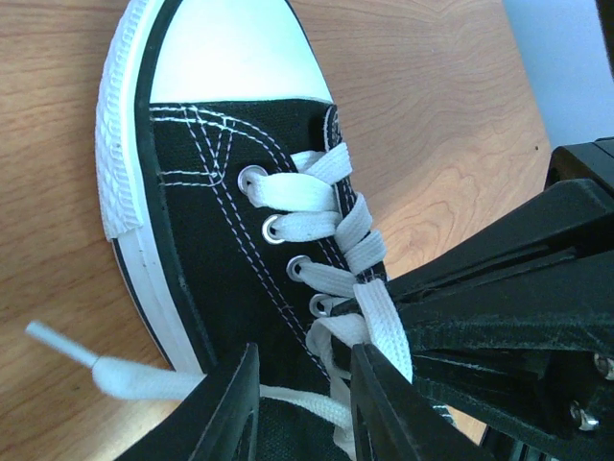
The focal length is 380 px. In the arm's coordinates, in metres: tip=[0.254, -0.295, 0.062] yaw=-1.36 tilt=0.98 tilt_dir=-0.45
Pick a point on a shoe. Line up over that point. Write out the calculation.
Shoe: pixel (237, 221)
Going straight down, the gripper lands at: (306, 367)
Gap right in the picture ≈ -0.011 m
Gap up in the picture ≈ 0.041 m
Picture right, in the arm's axes = (cos(yaw), sin(yaw)) = (cos(-1.36), sin(-1.36)) = (0.209, -0.978)
Picture up, in the arm's axes = (-sin(yaw), cos(yaw)) = (0.978, 0.209)
Move = gap right × picture right + gap up × picture up = -0.011 × (0.209, -0.978) + 0.041 × (0.978, 0.209) = (0.038, 0.019) m
New position = tip + move = (0.254, -0.295) + (0.038, 0.019) = (0.292, -0.276) m
Length of the move = √(0.038² + 0.019²) = 0.042 m
Lined up already (within 0.02 m)? 0.042 ≥ 0.02, so no
